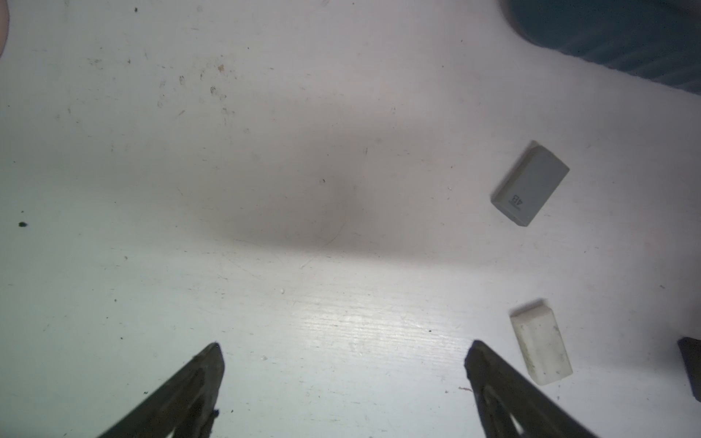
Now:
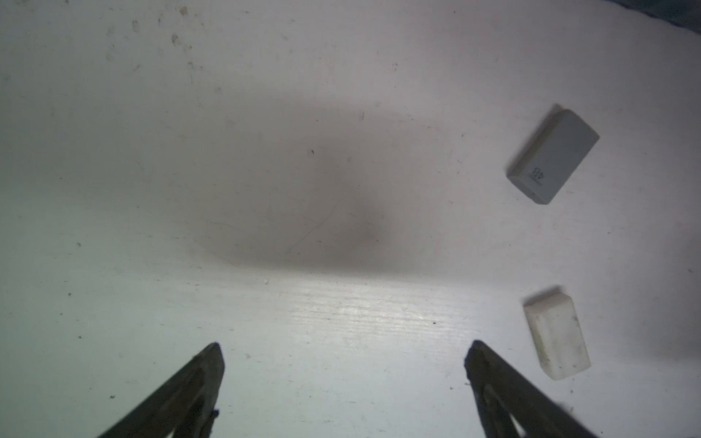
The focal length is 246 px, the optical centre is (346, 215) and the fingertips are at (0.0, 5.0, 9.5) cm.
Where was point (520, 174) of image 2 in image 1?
[501, 200]
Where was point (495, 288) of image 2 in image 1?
[485, 300]
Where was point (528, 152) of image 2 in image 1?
[509, 181]
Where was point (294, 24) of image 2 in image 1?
[310, 77]
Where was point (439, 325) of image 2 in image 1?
[434, 332]
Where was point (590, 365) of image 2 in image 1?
[572, 372]
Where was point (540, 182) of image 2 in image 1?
[519, 207]
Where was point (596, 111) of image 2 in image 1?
[567, 147]
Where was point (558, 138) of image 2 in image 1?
[533, 170]
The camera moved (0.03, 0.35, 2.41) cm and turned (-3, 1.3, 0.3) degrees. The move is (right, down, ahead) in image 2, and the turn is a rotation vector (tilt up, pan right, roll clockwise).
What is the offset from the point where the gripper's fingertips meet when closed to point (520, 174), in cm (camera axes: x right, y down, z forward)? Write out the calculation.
Same point in image 1: (501, 200)
Lens distortion: small
Without the rotation = (501, 200) rotated by (3, -1.3, -0.3) degrees = (494, 187)
Disparity in x = 494 - 520 = -26 px
Pixels from centre = 494 - 346 = 148 px
Depth = (focal length × move right - pixels from centre × move ahead) / disparity = (246 × 0.03 - 148 × 2.41) / (-26) = (7.38 - 356.68) / (-26) = -349.3 / (-26) = 13.4 cm
Right of the camera ≈ 9.4 cm
Down from the camera ≈ -2.1 cm
Offset = (right, down, depth) - fingertips = (9.4, -2.1, 13.4) - (0.0, 5.0, 9.5) = (9.4, -7.1, 3.9) cm
Between the fingers? no
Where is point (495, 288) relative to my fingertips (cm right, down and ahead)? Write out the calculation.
Same point in image 1: (485, 300)
Lens distortion: small
Without the rotation = (485, 300) rotated by (3, -1.3, -0.3) degrees = (476, 284)
Disparity in x = 476 - 495 = -19 px
Pixels from centre = 476 - 346 = 130 px
Depth = (focal length × move right - pixels from centre × move ahead) / disparity = (246 × 0.03 - 130 × 2.41) / (-19) = (7.38 - 313.3) / (-19) = -305.92 / (-19) = 16.1 cm
Right of the camera ≈ 9.8 cm
Down from the camera ≈ 4.5 cm
Offset = (right, down, depth) - fingertips = (9.8, 4.5, 16.1) - (0.0, 5.0, 9.5) = (9.8, -0.5, 6.6) cm
Between the fingers? no
